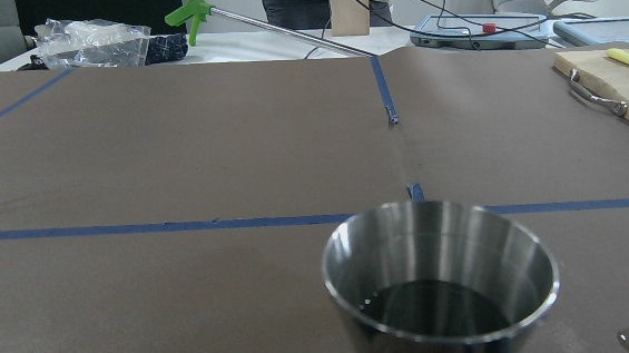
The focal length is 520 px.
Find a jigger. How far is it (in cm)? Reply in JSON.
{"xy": [441, 285], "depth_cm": 12.8}
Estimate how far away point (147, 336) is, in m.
0.251
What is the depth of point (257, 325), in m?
0.255
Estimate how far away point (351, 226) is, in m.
0.122
